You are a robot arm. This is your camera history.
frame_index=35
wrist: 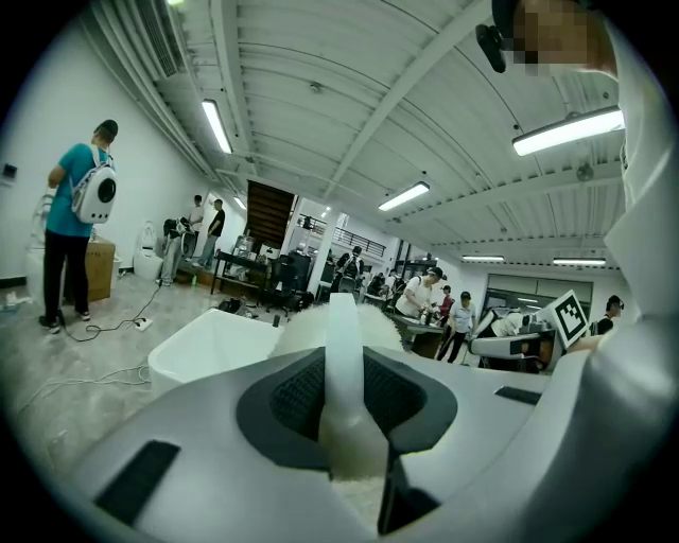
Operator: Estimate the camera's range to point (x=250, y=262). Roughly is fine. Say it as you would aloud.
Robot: two hundred sixty-nine centimetres
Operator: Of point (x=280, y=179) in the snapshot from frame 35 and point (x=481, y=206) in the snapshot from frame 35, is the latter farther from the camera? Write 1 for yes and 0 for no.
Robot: 0
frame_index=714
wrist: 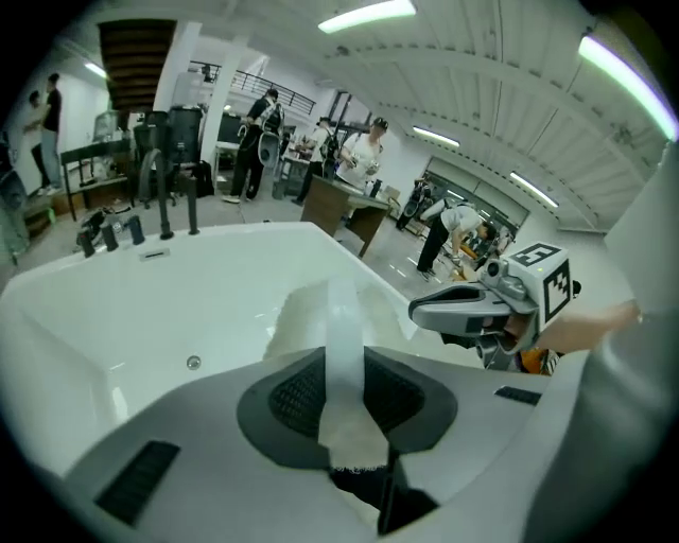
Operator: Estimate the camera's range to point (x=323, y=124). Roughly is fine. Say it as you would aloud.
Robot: two hundred eight centimetres
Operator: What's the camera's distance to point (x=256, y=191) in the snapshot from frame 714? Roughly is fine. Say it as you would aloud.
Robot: two hundred nineteen centimetres
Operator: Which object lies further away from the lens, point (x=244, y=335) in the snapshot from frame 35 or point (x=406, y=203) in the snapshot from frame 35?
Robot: point (x=406, y=203) in the snapshot from frame 35
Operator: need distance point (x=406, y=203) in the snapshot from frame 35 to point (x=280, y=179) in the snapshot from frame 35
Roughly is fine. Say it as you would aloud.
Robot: two hundred seventy-seven centimetres
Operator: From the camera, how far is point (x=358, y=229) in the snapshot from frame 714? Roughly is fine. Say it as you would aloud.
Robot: one hundred ninety-three centimetres
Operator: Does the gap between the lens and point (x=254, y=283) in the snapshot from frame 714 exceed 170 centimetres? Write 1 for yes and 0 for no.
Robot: 0
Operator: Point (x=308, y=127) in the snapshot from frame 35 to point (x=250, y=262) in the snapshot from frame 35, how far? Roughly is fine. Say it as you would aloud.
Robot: two hundred thirty-four centimetres
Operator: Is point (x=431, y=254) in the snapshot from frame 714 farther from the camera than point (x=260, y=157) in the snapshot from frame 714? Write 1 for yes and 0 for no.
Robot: 1
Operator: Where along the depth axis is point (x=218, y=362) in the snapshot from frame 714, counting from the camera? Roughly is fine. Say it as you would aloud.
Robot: fifty-three centimetres
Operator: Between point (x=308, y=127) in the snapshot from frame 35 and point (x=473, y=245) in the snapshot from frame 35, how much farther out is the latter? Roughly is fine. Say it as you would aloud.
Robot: one hundred ninety-one centimetres
